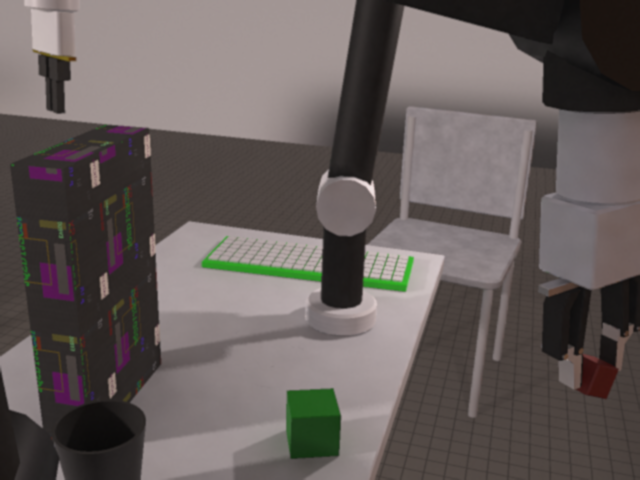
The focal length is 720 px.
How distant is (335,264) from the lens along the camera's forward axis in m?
1.034

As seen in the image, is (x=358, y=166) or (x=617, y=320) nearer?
(x=617, y=320)

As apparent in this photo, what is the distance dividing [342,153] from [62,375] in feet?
1.485

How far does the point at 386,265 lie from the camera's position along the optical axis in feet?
4.137

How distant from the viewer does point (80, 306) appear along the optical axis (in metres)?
0.734

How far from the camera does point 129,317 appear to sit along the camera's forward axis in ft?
2.789

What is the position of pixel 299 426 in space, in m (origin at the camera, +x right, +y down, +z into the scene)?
(-0.022, 0.199, 0.774)

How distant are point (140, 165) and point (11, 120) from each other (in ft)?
18.424

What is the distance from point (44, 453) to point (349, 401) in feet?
1.410

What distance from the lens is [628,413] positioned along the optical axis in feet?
7.457

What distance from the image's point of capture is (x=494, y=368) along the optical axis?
2.501 metres

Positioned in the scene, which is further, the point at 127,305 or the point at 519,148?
the point at 519,148

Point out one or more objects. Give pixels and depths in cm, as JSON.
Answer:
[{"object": "cube", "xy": [313, 423], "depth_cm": 77.5}, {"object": "keyboard", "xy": [303, 262], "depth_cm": 126.0}]

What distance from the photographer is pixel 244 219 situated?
3841 millimetres

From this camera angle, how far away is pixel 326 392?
81.6 centimetres

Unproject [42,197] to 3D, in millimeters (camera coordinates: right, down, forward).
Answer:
(-265, -41, 691)

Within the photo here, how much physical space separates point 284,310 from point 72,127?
16.647 ft

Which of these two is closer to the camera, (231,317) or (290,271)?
(231,317)
